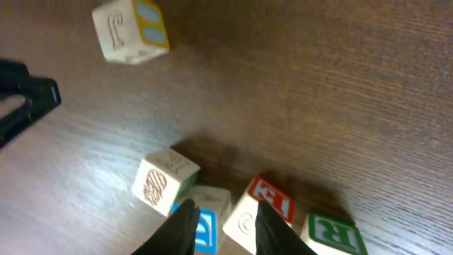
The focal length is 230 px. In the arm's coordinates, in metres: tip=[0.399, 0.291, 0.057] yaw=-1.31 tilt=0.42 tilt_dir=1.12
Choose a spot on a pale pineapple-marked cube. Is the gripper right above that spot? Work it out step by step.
Pale pineapple-marked cube: at (165, 177)
Going straight down, the gripper lands at: (255, 164)
Error right in the image ≈ -0.051 m
Error up in the image ≈ -0.005 m
Image right, in the arm's axes = (cos(yaw), sin(yaw)) = (cos(-1.31), sin(-1.31)) = (0.258, -0.966)
Image up, in the arm's axes = (-sin(yaw), cos(yaw)) = (0.966, 0.258)
Move = error right · image right + error up · image up = -0.051 · (0.258, -0.966) + (-0.005) · (0.966, 0.258) = (-0.018, 0.048) m
New position = tip + move = (0.399, 0.291) + (-0.018, 0.048) = (0.381, 0.339) m
Distance to move = √((-0.018)² + 0.048²) = 0.051 m
Lined up (within 0.02 m)? 0.051 ≥ 0.02, so no
